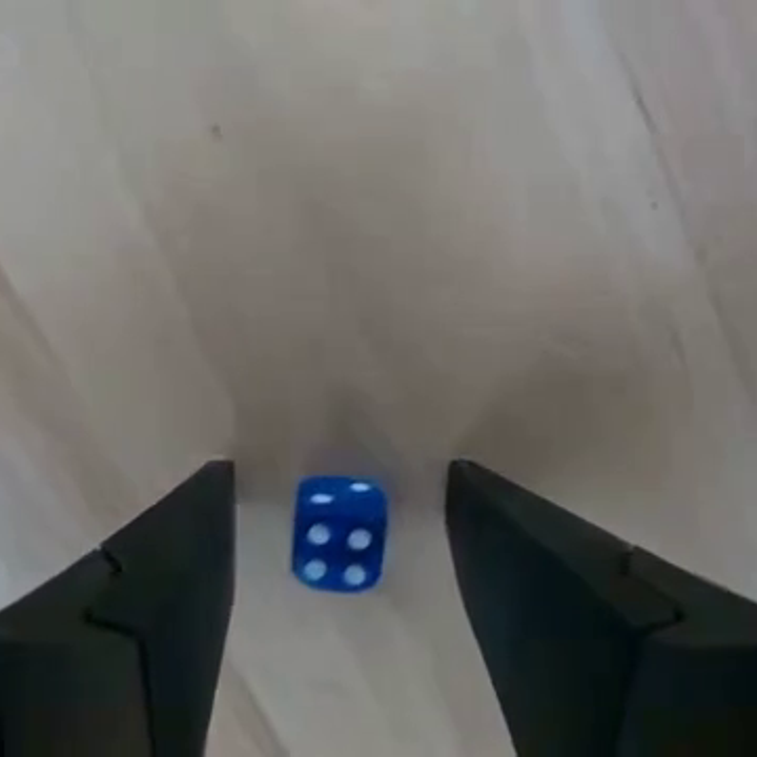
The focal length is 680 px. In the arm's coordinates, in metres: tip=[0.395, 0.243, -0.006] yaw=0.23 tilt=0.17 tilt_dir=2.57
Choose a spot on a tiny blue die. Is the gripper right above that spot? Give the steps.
Tiny blue die: pixel (341, 533)
Going straight down, the gripper lands at: (352, 495)
Offset right in the picture ~ -0.001 m
Offset up in the picture ~ -0.005 m
Picture right, in the arm's axes = (cos(yaw), sin(yaw)) = (cos(0.23), sin(0.23)) = (0.974, 0.228)
Picture up, in the arm's axes = (-sin(yaw), cos(yaw)) = (-0.228, 0.974)
Move = offset right * picture right + offset up * picture up = -0.001 * (0.974, 0.228) + (-0.005) * (-0.228, 0.974) = (0.000, -0.005) m
New position = tip + move = (0.395, 0.243) + (0.000, -0.005) = (0.395, 0.238) m
Distance to move = sqrt(0.000**2 + (-0.005)**2) = 0.005 m
Lined up (within 0.02 m)? 0.005 < 0.02, so yes
